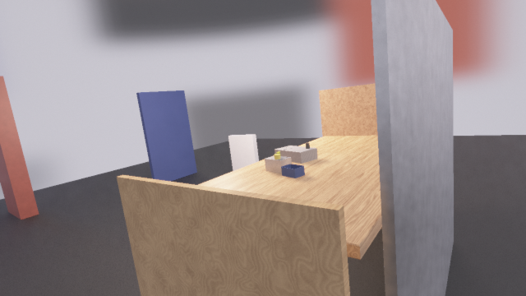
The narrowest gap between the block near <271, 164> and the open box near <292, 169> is 18 millimetres.
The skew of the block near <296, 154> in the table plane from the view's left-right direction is 54 degrees.
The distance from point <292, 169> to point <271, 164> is 140 millimetres.
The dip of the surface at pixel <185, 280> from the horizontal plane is 90 degrees.
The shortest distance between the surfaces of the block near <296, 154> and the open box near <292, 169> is 138 millimetres.
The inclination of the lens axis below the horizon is 9 degrees.
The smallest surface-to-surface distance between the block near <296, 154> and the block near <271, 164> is 96 millimetres.
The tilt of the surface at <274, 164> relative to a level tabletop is 90 degrees.
